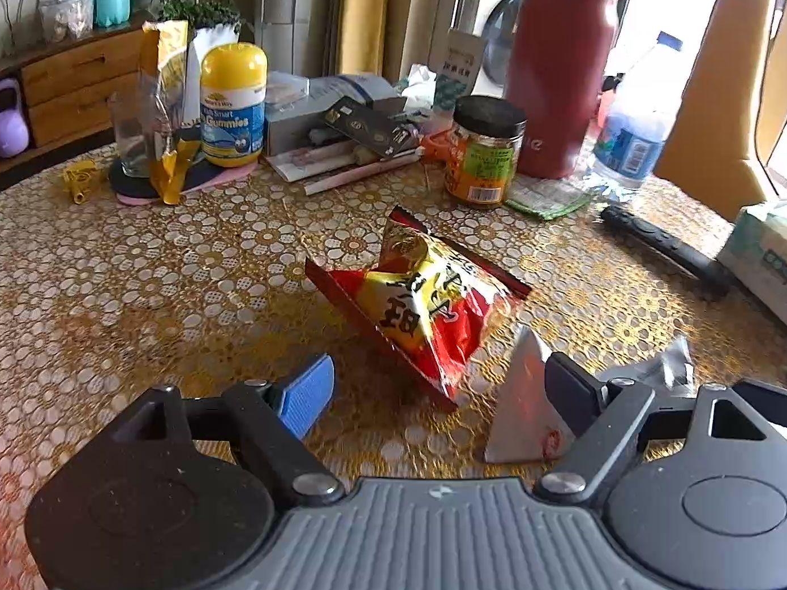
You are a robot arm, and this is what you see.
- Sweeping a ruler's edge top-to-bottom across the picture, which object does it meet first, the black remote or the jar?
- the jar
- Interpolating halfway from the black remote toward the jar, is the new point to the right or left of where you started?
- left
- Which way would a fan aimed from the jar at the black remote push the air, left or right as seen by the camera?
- right
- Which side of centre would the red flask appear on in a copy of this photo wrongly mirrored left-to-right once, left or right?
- left
